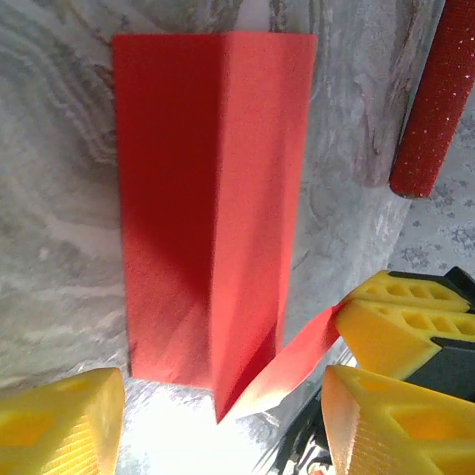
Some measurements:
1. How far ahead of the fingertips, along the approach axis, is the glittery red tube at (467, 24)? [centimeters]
25.9 centimeters
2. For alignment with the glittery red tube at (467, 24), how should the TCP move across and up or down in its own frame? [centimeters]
18.0 centimeters to the right, 9.2 centimeters up
